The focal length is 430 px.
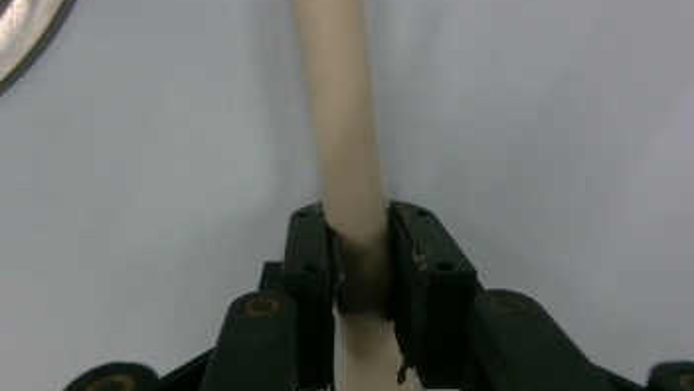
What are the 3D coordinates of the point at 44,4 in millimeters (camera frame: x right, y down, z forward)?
(-78, -49, 106)

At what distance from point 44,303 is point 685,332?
20.7 cm

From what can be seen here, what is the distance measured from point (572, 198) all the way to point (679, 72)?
4.5 centimetres

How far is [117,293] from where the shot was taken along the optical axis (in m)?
0.125

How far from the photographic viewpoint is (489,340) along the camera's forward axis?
0.065 meters

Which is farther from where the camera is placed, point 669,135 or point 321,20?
point 669,135

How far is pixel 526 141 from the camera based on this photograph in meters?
0.130

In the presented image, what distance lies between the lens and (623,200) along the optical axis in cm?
13.6

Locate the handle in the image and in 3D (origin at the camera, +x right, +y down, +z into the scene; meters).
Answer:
(341,119), at (-0.001, -0.016, 0.091)

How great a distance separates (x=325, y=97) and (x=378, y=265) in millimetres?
39

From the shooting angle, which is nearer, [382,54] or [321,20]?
[321,20]

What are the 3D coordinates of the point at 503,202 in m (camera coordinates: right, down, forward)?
(0.048, 0.002, 0.134)

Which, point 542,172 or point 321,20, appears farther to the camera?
point 542,172

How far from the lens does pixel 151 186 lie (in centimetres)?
12.0

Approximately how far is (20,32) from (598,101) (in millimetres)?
160

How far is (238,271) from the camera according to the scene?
0.128 m

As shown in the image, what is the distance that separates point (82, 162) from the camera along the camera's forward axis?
117 millimetres

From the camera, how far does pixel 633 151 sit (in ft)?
0.437
